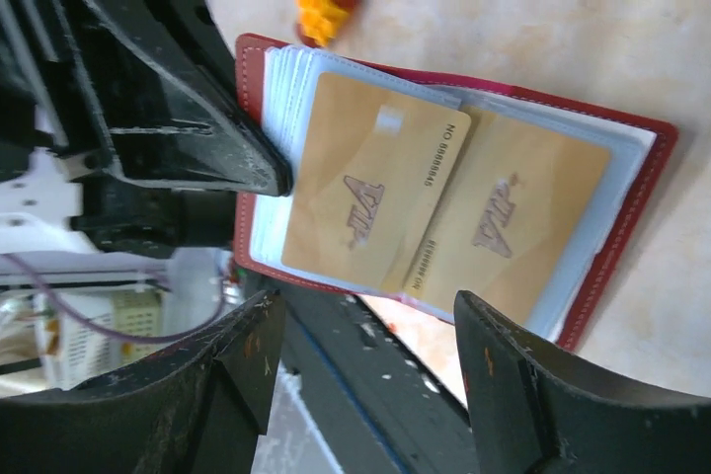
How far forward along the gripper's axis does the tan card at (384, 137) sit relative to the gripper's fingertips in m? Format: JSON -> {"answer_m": 0.042}
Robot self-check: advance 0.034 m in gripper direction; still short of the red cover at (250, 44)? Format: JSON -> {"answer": true}
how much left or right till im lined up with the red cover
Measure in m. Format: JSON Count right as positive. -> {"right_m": -0.039}
